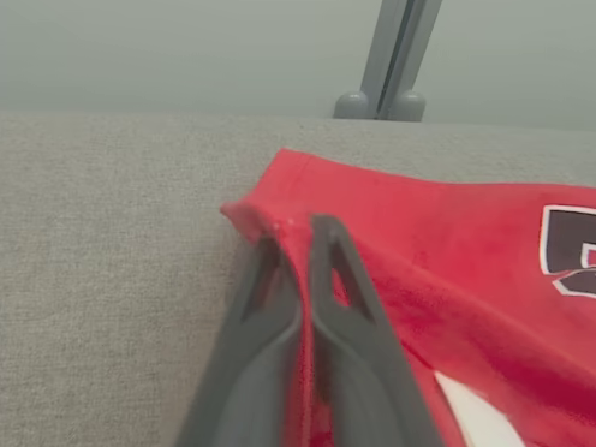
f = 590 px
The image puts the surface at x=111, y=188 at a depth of 29.8 cm.
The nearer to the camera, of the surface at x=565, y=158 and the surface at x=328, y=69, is the surface at x=565, y=158.
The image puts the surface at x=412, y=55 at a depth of 66.9 cm.
